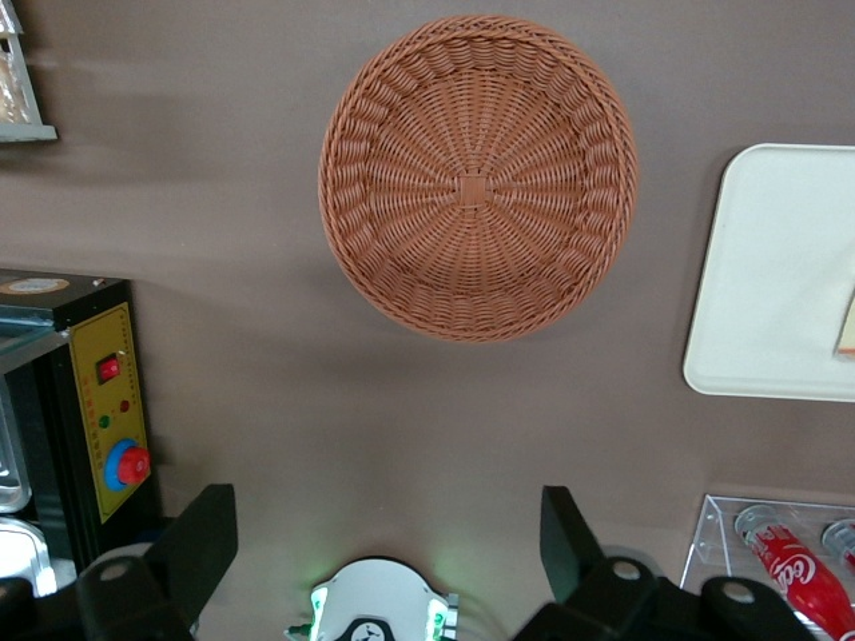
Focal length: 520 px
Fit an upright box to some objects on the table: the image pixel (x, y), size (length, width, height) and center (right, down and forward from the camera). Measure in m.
round wicker basket: [477, 174]; [0.281, 0.279, 0.060]; [0.045, -0.125, 0.502] m

